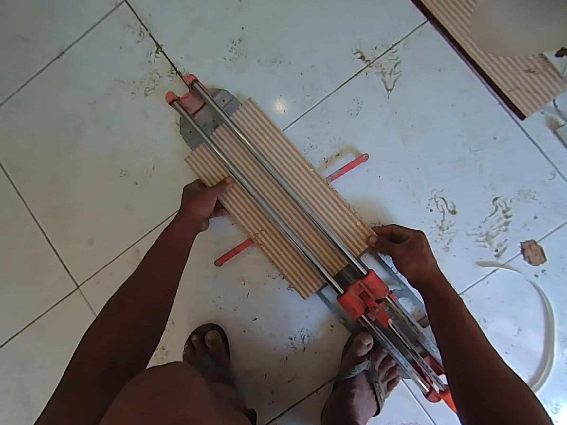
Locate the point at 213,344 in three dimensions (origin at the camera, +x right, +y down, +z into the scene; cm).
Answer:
(-15.0, 28.3, 51.5)

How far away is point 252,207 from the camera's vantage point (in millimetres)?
512

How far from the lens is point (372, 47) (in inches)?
20.65

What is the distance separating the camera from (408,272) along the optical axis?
41.5cm

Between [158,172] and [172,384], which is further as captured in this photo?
[158,172]

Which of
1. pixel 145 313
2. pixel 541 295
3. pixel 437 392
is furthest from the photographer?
pixel 541 295

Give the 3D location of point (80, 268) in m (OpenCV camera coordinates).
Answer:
(-0.491, 0.136, 0.581)

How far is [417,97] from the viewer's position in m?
0.507

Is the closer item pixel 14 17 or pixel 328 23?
pixel 328 23

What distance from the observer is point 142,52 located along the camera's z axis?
575 millimetres

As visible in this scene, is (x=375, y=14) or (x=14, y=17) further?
(x=14, y=17)

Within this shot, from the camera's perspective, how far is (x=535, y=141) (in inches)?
19.18

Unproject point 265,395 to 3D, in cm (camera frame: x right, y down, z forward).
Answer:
(-4.0, 40.1, 52.7)

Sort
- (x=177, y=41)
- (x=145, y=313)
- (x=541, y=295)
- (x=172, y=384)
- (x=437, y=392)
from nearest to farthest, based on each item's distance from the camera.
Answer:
(x=172, y=384)
(x=145, y=313)
(x=437, y=392)
(x=541, y=295)
(x=177, y=41)

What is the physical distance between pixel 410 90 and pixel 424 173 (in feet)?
0.585

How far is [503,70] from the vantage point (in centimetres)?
47.8

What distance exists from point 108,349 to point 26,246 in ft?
1.889

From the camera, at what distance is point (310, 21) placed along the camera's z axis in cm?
53.8

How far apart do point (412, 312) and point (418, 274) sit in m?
0.148

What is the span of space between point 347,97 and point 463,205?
13.04 inches

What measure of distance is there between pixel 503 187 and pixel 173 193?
72.9 centimetres

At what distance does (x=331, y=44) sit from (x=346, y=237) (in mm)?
423

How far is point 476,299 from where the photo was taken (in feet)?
1.619
